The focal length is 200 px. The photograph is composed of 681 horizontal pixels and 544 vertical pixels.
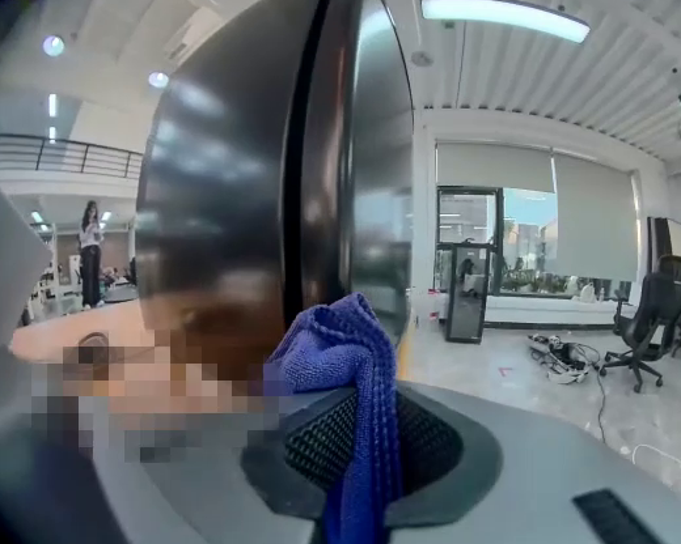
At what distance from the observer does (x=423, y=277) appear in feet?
8.319

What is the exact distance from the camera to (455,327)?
1.967m

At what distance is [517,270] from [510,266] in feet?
0.501

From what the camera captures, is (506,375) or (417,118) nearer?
(506,375)

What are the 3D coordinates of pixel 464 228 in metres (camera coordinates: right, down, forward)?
(1.756, -0.662, 2.476)

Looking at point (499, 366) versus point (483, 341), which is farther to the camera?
point (483, 341)

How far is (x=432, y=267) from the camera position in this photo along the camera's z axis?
2.471m

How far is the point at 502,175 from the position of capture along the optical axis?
2089mm

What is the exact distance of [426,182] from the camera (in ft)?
7.848

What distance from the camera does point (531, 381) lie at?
3.610 ft

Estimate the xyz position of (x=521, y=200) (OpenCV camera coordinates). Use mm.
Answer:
(2542, -1092, 2051)

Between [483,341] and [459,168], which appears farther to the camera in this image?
[459,168]

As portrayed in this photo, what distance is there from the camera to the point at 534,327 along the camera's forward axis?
6.830 feet

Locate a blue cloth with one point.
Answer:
(376, 407)

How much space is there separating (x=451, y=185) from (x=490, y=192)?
59.2cm

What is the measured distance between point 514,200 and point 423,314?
7.025ft

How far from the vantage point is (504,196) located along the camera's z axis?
214.9 centimetres

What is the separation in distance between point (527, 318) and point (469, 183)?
7.266 ft
